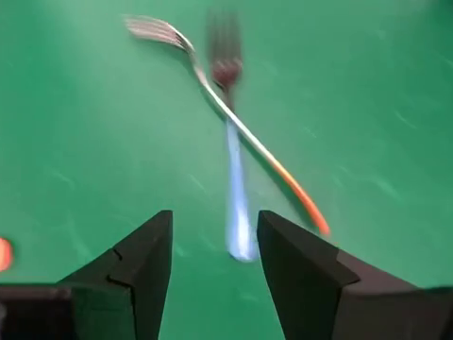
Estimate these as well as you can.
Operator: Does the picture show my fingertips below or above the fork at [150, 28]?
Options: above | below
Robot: below
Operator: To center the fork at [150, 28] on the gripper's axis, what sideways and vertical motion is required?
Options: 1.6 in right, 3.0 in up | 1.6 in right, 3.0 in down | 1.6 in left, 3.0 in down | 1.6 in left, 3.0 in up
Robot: 1.6 in left, 3.0 in up
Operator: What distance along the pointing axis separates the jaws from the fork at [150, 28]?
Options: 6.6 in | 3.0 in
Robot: 6.6 in
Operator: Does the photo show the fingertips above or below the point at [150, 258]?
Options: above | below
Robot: above
